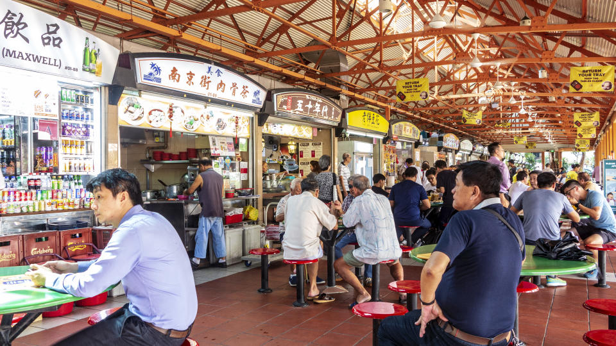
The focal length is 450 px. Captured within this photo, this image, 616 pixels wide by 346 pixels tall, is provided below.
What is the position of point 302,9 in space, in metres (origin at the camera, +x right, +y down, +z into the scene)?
(-0.14, -4.09, 11.27)

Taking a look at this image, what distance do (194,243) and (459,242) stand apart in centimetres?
617

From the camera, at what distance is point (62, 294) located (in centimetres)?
243

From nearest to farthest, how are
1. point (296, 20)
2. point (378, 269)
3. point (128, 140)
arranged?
point (378, 269)
point (128, 140)
point (296, 20)

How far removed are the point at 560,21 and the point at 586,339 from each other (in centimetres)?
1156

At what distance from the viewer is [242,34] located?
37.9ft

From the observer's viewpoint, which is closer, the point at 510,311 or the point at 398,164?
the point at 510,311

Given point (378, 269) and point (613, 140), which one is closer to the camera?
point (378, 269)

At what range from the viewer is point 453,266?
225 centimetres

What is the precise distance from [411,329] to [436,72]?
46.1 ft

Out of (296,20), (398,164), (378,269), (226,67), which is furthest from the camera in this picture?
(398,164)

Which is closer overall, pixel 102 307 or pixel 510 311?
pixel 510 311

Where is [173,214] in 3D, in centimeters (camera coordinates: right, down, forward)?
(-208, 64, 698)

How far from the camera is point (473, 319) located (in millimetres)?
2160

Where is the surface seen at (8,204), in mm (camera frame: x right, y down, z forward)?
(-3512, 373, 5281)

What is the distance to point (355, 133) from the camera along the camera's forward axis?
12758 millimetres

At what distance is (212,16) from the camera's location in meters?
7.55

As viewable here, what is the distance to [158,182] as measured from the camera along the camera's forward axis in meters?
9.94

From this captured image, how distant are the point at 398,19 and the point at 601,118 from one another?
1675cm

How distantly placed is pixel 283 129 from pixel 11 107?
6.50 meters

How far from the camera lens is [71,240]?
5.52 m

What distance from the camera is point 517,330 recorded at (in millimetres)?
3840

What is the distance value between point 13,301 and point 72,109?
4.26 metres
